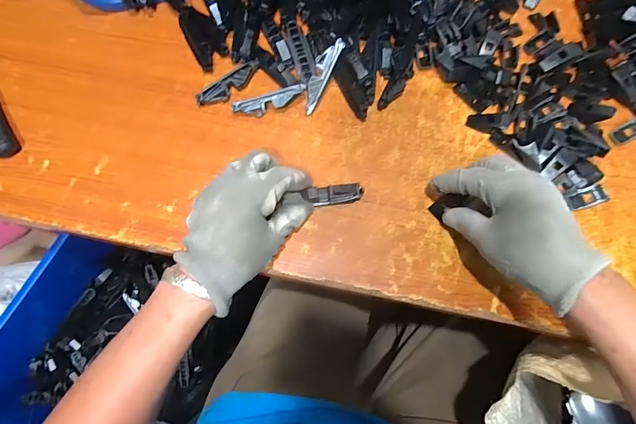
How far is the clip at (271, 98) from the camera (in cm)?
39.2
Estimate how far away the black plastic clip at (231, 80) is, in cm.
40.1
